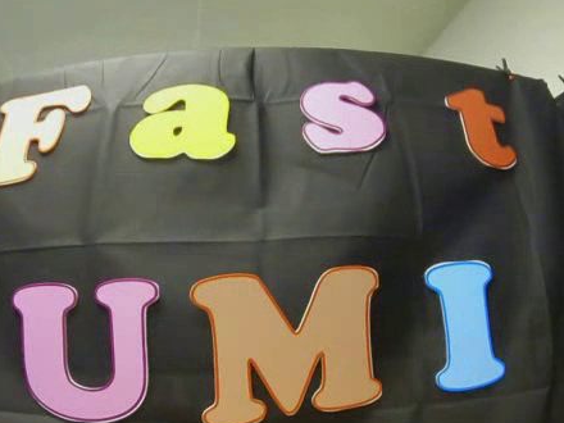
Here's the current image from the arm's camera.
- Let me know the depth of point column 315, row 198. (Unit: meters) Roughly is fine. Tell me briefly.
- The camera sees point column 315, row 198 at a depth of 0.75 m.
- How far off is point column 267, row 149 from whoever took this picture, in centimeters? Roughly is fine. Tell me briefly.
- Point column 267, row 149 has a depth from the camera of 80 cm.
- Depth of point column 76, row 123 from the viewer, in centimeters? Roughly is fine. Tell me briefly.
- Along the camera's viewing axis, point column 76, row 123 is 81 cm out.
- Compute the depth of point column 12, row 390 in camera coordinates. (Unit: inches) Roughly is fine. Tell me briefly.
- The depth of point column 12, row 390 is 22 in.
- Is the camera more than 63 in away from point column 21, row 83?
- No.
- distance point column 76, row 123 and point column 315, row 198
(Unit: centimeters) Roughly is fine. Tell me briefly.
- Taking depth into account, point column 76, row 123 and point column 315, row 198 are 56 cm apart.
